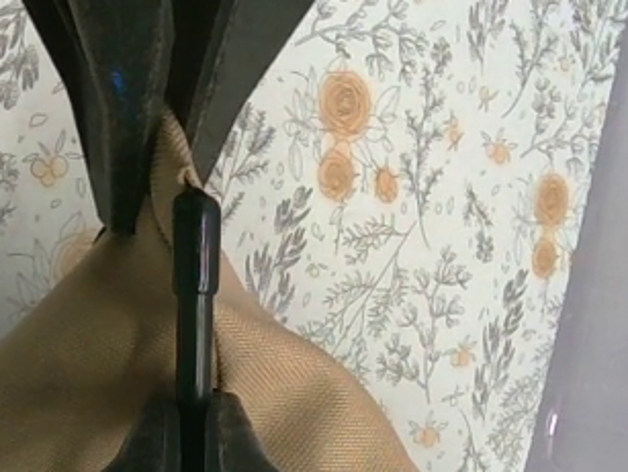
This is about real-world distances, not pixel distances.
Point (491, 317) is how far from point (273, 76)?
approximately 0.23 m
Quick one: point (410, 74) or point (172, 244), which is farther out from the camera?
point (410, 74)
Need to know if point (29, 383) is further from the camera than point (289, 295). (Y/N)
N
